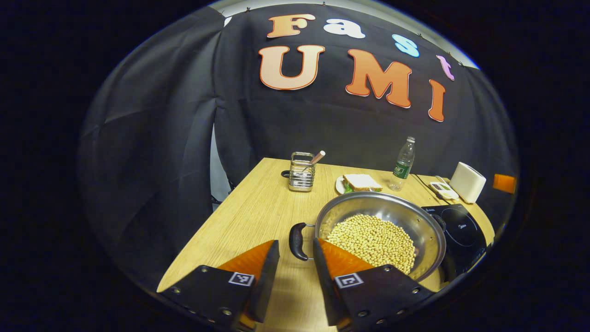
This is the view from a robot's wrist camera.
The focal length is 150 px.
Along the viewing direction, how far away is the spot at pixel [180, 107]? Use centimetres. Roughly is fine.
~43 cm
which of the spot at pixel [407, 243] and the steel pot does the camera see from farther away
the steel pot
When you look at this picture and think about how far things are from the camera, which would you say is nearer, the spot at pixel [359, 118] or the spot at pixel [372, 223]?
the spot at pixel [372, 223]
